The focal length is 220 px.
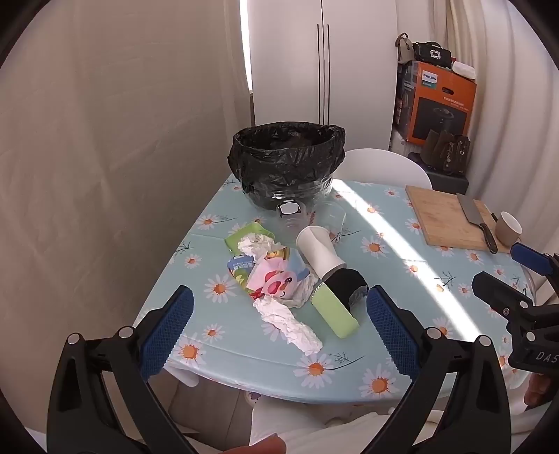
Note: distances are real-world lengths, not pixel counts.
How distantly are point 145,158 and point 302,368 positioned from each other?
67.9 cm

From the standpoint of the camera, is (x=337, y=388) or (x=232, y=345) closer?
(x=337, y=388)

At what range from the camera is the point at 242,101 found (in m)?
1.191

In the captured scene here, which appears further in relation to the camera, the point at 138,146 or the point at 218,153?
the point at 218,153

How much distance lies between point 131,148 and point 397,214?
0.773m

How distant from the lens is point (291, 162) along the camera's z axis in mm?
391

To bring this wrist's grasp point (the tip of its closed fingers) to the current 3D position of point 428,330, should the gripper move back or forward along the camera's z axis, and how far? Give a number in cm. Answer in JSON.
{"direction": "back", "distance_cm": 6.6}

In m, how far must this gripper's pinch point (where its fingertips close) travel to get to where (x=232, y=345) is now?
0.241

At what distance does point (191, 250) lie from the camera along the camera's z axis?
0.460m

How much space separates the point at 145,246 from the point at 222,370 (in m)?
0.502

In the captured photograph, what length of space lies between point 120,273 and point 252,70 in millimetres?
1421

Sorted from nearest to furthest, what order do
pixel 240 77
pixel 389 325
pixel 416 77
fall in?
pixel 389 325 < pixel 416 77 < pixel 240 77

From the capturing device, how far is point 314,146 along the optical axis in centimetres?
39.2

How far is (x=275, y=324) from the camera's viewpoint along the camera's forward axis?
318mm

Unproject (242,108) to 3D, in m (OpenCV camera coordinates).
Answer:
(-0.230, -0.761, 1.213)

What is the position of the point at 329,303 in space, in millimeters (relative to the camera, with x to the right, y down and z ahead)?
(73, 110, 289)

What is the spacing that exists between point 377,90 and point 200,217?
4.425 ft

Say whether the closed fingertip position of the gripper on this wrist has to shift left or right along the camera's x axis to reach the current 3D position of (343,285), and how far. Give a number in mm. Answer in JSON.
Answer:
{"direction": "right", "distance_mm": 103}

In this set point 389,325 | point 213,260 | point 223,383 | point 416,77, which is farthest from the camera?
point 416,77

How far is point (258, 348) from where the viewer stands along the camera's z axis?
0.975ft

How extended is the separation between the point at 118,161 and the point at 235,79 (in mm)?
916

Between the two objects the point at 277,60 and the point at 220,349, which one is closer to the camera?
the point at 220,349

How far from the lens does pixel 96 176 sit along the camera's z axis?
383 mm

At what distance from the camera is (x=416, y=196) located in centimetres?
55.0

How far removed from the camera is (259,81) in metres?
1.232

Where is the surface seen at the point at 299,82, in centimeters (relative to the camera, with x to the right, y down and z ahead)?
(14.1, -96.1, 119.4)

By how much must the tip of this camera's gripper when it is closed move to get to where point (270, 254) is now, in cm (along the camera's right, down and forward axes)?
(-1.0, 0.2, 16.1)
